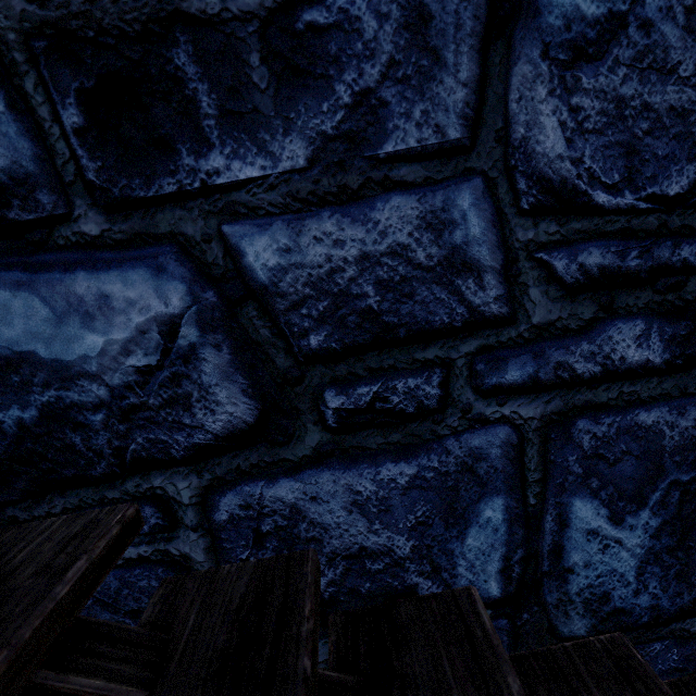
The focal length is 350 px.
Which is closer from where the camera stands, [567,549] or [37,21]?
[37,21]

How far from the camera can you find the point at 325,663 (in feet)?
3.55

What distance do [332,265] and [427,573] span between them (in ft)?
3.05

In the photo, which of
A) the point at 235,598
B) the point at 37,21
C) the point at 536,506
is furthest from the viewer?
the point at 536,506

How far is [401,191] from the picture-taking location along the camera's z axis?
81cm

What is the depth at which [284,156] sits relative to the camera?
30.9 inches

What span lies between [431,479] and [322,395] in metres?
0.39

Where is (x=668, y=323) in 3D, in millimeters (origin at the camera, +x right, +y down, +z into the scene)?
(838, -64, 911)

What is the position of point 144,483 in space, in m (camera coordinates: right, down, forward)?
(-0.54, 0.36, 0.93)

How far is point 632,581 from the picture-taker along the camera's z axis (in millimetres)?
1075

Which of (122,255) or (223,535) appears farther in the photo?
(223,535)

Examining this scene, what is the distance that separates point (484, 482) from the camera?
979 mm

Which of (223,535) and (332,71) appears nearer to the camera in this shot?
(332,71)

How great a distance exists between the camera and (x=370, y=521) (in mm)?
986

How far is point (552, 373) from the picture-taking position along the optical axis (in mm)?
923

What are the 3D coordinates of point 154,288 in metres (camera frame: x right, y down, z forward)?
(-0.46, -0.14, 0.83)

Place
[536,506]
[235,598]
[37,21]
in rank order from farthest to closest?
[536,506] → [37,21] → [235,598]

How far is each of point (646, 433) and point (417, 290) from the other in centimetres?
77

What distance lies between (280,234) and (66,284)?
0.51 meters

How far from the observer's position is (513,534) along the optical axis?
3.34 ft

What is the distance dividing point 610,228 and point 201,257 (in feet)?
3.26

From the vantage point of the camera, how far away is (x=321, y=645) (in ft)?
3.50

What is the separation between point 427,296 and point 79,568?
0.85 m
